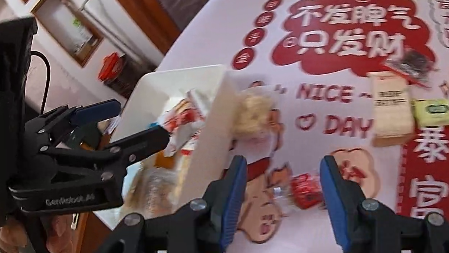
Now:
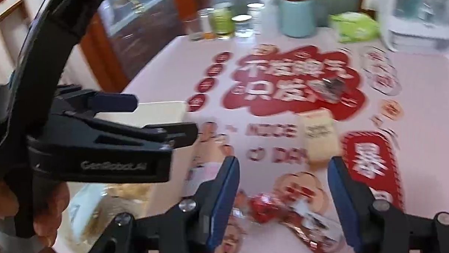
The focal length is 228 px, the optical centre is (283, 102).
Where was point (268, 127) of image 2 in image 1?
[321, 89]
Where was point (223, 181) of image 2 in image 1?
on the gripper
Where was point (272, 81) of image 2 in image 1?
[328, 31]
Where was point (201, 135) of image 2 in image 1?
[247, 97]
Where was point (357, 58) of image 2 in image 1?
[425, 6]
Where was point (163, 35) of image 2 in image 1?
out of view
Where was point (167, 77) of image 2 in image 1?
[214, 31]
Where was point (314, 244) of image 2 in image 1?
hidden
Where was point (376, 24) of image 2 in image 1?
out of view
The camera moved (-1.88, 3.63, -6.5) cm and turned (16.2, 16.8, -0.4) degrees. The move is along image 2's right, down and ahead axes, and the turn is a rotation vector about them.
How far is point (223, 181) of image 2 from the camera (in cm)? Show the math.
Same point in image 1: it moves with the camera, so can't triangulate
Depth by eye ≈ 9.4 cm
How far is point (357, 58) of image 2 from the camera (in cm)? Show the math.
Same point in image 1: (425, 6)
Lens distortion: too large to triangulate
Depth by eye ≈ 59.6 cm
